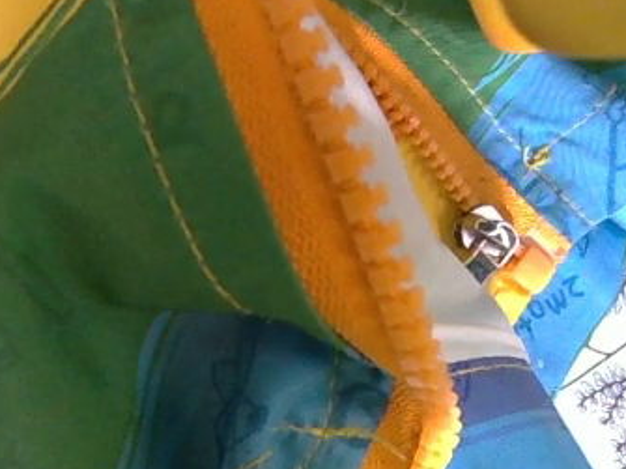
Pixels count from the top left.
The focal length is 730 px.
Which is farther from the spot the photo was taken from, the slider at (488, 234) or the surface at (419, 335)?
the slider at (488, 234)
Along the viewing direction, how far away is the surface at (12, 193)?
96 millimeters
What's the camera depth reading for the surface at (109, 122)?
92 millimeters
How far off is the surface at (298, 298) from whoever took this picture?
80 millimeters
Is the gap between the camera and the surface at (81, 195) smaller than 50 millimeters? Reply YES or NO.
NO
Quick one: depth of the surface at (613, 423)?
177 millimeters
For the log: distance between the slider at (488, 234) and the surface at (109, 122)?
90 millimeters
